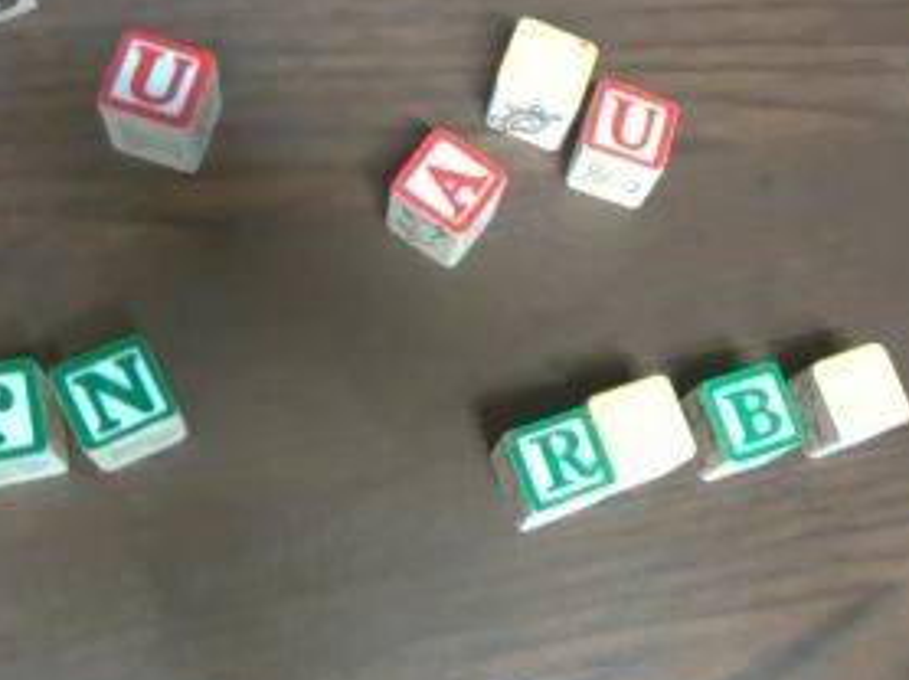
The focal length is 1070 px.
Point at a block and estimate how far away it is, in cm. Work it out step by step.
Location: (443, 191)
Endpoints: (409, 242), (480, 148)
Apparent size = √((480 - 409)² + (242 - 148)²) = 118 px
Actual size ≈ 4.0 cm
Distance = focal length × actual size / apparent size = 1070 × 4.0 / 118 = 36.3 cm
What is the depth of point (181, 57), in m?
0.347
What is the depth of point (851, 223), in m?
0.422
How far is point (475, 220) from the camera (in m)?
0.356
